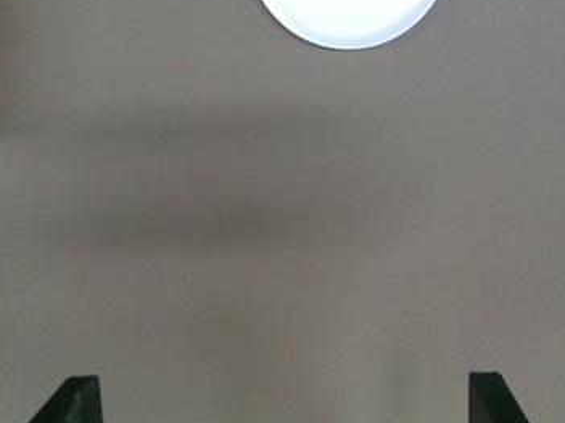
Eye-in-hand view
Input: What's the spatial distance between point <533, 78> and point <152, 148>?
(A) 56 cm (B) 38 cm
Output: B
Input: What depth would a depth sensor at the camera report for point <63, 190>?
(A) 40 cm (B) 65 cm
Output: B
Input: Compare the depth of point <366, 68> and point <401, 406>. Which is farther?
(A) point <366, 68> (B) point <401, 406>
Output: B
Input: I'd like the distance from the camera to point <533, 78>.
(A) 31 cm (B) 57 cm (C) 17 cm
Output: B
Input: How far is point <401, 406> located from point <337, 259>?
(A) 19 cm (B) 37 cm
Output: A
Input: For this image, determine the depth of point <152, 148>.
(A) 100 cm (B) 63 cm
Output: B
